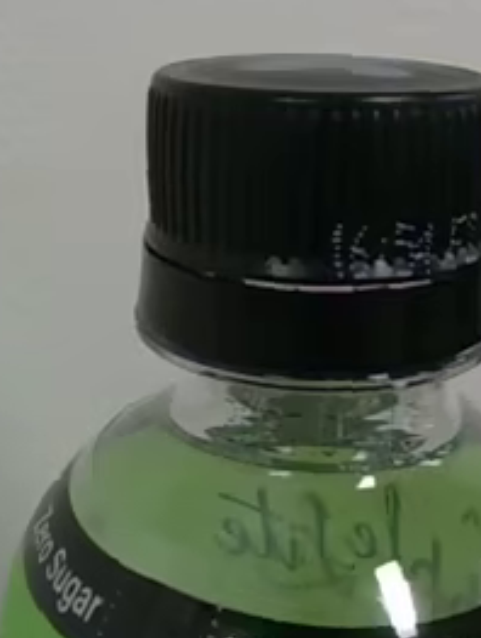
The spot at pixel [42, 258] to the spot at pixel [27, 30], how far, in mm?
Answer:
46 millimeters.
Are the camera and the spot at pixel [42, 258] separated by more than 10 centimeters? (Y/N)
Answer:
Y.
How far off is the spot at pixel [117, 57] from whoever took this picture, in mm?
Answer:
198 millimeters.
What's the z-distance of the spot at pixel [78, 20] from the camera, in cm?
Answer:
19.3 centimeters.
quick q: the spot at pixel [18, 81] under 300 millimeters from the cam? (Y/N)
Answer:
Y.
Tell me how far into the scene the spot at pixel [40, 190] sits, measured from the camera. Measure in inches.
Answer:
7.9 inches.
